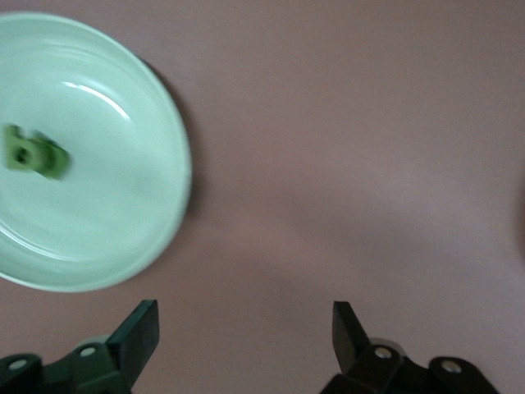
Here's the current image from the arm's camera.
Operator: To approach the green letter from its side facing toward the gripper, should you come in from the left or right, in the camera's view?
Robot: right
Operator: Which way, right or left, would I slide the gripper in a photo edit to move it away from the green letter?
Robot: right
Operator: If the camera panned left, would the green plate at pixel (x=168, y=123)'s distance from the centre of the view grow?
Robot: no
